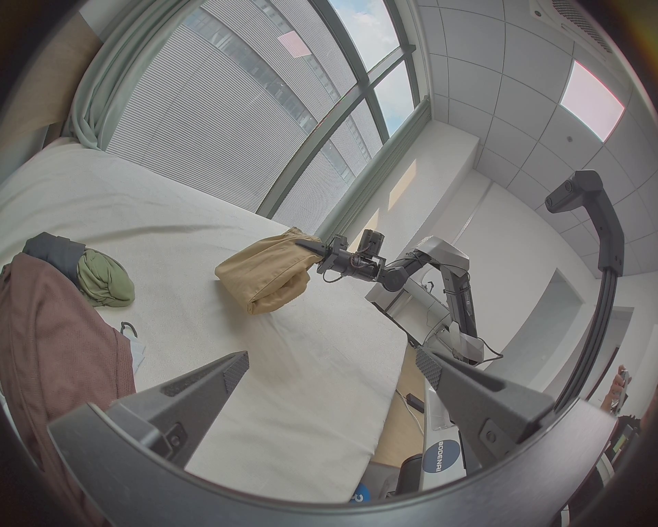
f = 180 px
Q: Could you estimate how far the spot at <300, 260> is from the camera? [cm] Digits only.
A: 36.2
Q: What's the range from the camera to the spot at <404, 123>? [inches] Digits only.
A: 73.8
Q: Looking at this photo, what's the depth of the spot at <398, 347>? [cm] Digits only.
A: 89.1
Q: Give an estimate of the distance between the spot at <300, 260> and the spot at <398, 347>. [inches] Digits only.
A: 32.9
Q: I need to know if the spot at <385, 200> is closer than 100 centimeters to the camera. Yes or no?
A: No
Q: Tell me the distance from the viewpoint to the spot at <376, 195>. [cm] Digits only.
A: 227.1
